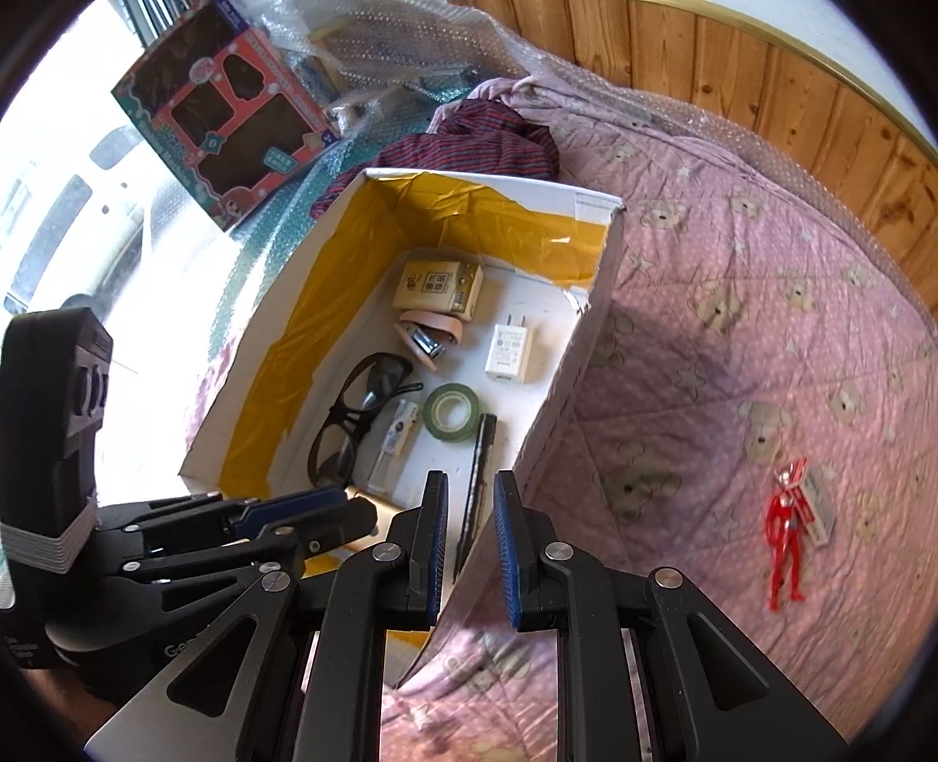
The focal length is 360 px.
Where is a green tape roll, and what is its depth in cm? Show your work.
Pixel: (454, 413)
Edge pixels: (422, 412), (481, 412)
Apparent size = 481 - 422 = 59 px
Physical size ≈ 4.9 cm
Depth = focal length * physical size / apparent size = 360 * 4.9 / 59 = 29.9 cm
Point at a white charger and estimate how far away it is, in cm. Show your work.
Pixel: (508, 354)
Edge pixels: (502, 379), (515, 325)
Apparent size = sqrt((515 - 502)^2 + (379 - 325)^2) = 56 px
Physical size ≈ 4.6 cm
Depth = focal length * physical size / apparent size = 360 * 4.6 / 56 = 29.6 cm
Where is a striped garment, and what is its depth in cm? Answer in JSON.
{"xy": [469, 140], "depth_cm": 34.1}
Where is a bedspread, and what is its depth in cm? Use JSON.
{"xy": [732, 292], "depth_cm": 27.5}
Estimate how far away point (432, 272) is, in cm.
33.2
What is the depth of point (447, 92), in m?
0.482
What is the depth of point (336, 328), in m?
0.332
